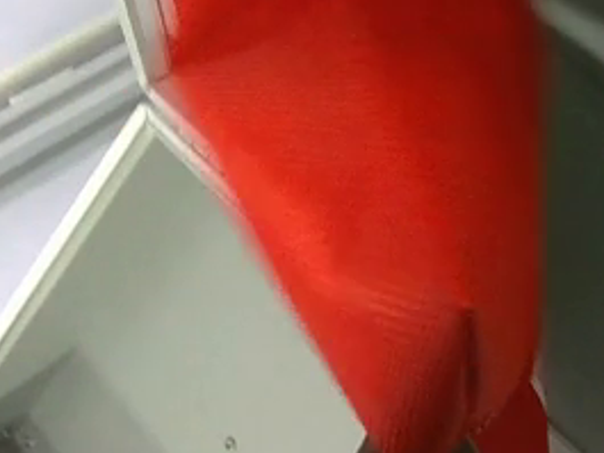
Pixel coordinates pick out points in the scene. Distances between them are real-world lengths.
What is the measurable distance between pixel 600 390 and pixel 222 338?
0.477 feet

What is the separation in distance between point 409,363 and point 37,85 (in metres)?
0.419

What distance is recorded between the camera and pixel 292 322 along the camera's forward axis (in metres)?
0.313

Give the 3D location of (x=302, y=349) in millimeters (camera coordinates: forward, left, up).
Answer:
(309, 0, -43)

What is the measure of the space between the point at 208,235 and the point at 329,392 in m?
0.077

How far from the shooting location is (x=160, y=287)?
344 mm

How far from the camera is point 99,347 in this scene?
0.353 m

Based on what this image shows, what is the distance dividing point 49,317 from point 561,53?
0.207 metres

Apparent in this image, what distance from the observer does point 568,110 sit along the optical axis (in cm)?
29.4

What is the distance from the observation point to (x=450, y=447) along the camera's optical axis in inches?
4.55

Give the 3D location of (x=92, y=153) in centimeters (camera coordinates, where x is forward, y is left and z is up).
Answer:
(51.1, 11.2, 3.9)

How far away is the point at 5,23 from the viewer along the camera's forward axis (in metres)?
0.485

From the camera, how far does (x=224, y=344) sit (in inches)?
12.83

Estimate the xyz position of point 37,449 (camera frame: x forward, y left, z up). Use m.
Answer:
(0.357, 0.102, -0.087)

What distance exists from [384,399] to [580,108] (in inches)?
7.68

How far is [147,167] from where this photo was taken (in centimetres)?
32.3

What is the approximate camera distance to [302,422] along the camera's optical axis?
30.4cm
